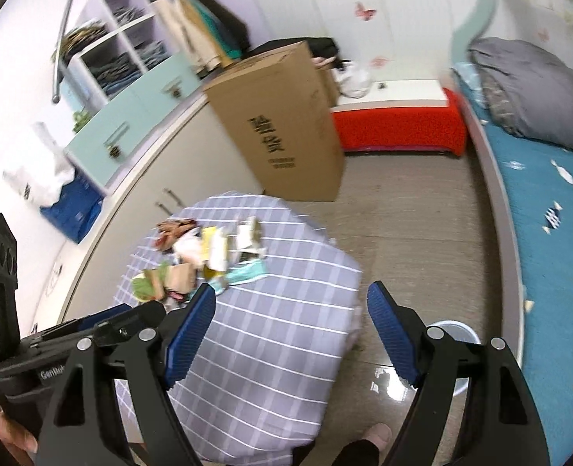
Measured in 3D, the distance from the spot at pixel [223, 142] to the spot at pixel [474, 321] is 1446 millimeters.
Measured from the camera, the spot at pixel [223, 142] is 1156 millimeters away.
The spot at pixel [411, 159] lies at roughly 1300 millimeters from the camera.
The z-distance from the camera to the spot at pixel [288, 122] is 994 millimeters.
The spot at pixel [448, 326] lies at roughly 573 millimeters from the camera.
The spot at pixel [460, 63] has a depth from the camera of 863 millimeters.
The estimated depth of the spot at pixel [150, 241] from the camera is 580 millimeters.
From the look of it, the spot at pixel [474, 321] is 708 millimeters from the camera.
